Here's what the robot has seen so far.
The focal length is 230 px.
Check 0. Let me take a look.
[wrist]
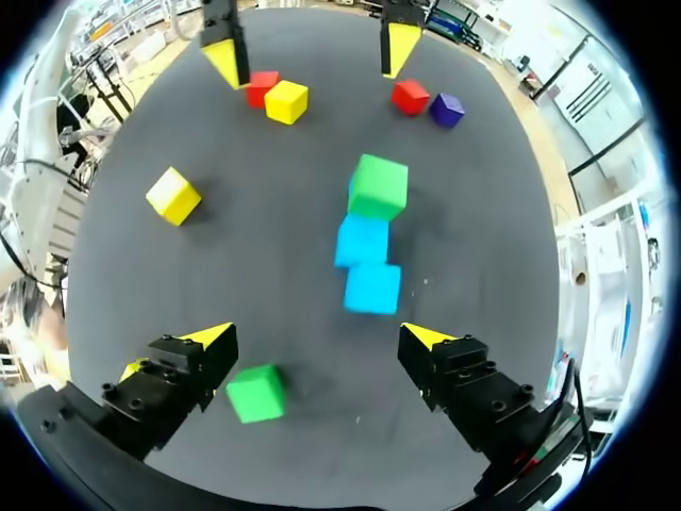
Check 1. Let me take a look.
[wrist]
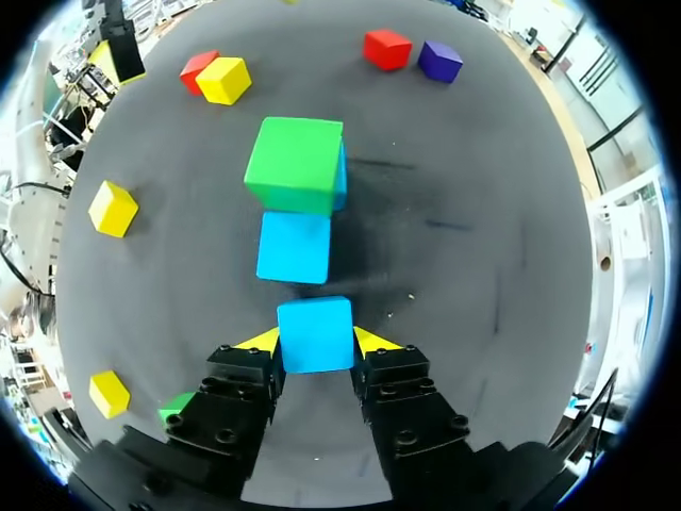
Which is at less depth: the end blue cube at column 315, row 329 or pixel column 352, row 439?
the end blue cube at column 315, row 329
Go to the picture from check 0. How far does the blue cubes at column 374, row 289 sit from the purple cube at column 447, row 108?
226 millimetres
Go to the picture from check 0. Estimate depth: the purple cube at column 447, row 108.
196 millimetres
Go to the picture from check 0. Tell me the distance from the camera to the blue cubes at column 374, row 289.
139 millimetres
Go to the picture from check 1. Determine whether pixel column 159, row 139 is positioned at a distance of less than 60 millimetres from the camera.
no
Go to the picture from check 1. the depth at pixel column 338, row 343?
83 millimetres
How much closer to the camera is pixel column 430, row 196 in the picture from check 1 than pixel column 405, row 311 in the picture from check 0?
38 millimetres
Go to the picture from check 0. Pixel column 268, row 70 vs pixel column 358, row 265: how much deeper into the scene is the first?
72 millimetres
